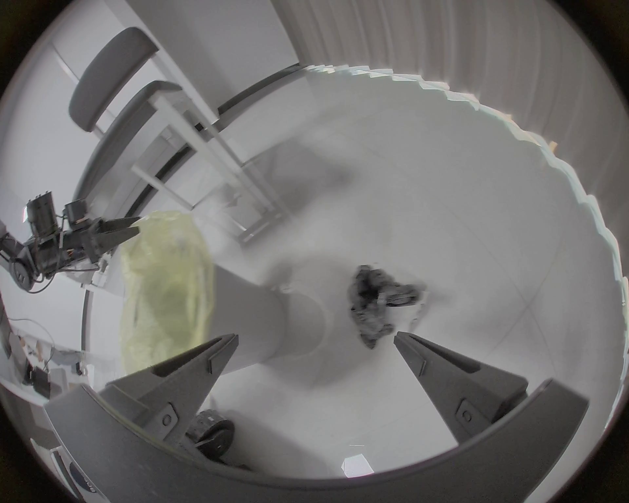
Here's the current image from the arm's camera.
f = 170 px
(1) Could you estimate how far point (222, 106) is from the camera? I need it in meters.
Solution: 1.400 meters
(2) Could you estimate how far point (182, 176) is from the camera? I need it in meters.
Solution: 0.997 meters
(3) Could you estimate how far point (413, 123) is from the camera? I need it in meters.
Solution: 0.481 meters
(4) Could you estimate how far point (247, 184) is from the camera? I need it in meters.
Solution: 0.618 meters
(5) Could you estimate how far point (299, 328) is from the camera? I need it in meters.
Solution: 0.347 meters
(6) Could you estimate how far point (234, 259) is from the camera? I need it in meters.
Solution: 0.486 meters
